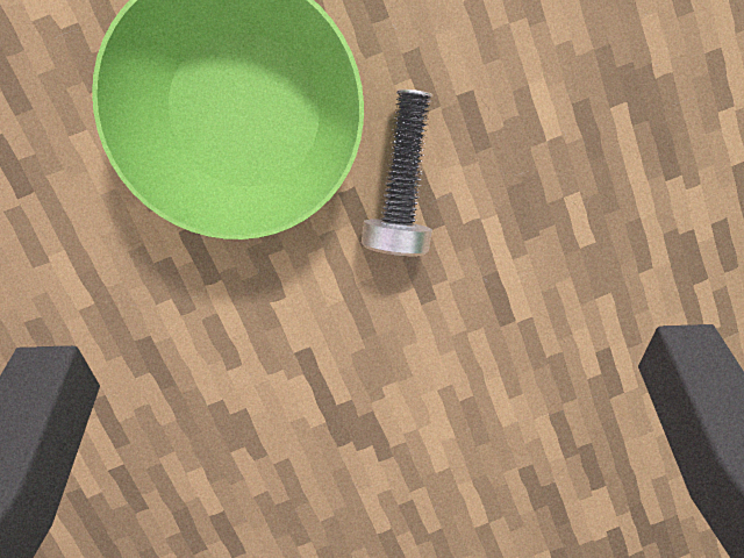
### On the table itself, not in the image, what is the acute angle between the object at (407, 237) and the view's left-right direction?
about 83 deg

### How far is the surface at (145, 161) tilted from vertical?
about 25 deg

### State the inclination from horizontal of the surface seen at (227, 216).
about 66 deg

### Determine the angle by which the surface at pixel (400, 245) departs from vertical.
about 88 deg

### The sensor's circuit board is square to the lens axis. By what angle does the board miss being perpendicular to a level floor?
about 76 deg

